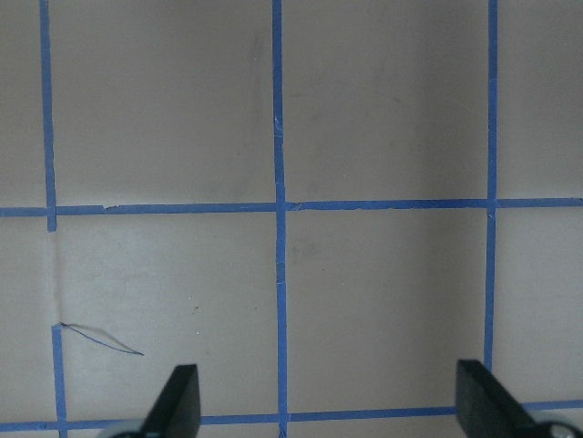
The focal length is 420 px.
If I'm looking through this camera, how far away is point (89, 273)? ~18.2 inches
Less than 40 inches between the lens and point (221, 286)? yes
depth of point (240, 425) ~19.1 inches
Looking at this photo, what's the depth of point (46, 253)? ~18.0 inches
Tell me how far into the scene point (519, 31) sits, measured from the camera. ~18.4 inches
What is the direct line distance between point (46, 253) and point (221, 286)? ~7.6 inches
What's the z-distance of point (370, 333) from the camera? ~19.1 inches
